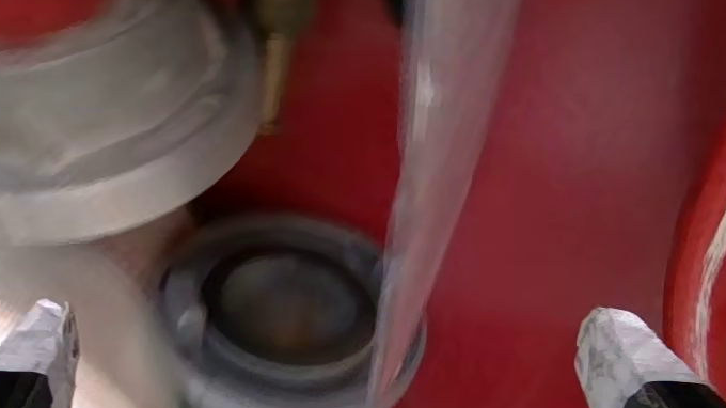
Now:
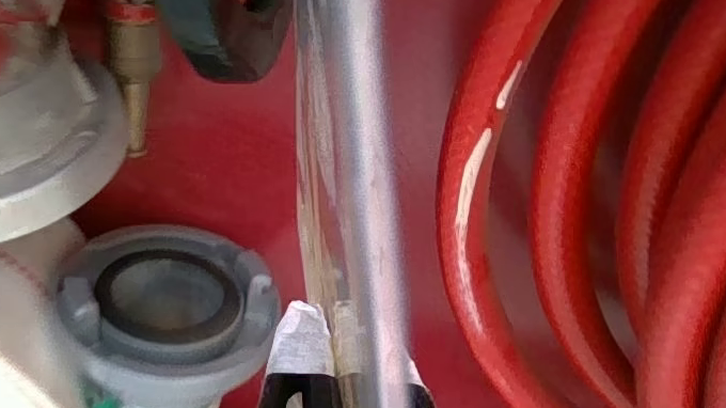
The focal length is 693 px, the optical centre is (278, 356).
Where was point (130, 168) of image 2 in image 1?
[260, 145]
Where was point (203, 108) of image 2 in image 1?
[355, 73]
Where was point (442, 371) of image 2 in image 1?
out of view
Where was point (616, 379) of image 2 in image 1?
out of view
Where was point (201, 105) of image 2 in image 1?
[353, 68]
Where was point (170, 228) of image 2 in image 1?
[297, 217]
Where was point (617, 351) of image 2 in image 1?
out of view
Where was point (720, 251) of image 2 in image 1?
out of view
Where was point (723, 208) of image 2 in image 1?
out of view
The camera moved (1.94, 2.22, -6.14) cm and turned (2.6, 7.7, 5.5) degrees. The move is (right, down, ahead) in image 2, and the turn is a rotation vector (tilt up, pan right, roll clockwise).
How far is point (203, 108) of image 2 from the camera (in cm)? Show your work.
Same point in image 1: (355, 73)
Lens distortion: small
With the camera's turn undone = (355, 73) rotated by (-2.6, -7.7, -5.5) degrees = (236, 108)
Disparity in x = 236 − 203 = 33 px
Pixels from centre = 236 − 278 = -42 px
Depth = (focal length × move right − pixels from centre × move ahead) ÷ disparity = (693 × 1.94 − (-42) × (-6.14)) ÷ 33 = (1344.42 − 257.88) ÷ 33 = 1086.54 ÷ 33 = 32.9 cm
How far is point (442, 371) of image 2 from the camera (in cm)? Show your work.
Same point in image 1: out of view, so can't triangulate
Estimated depth ≈ 41.5 cm
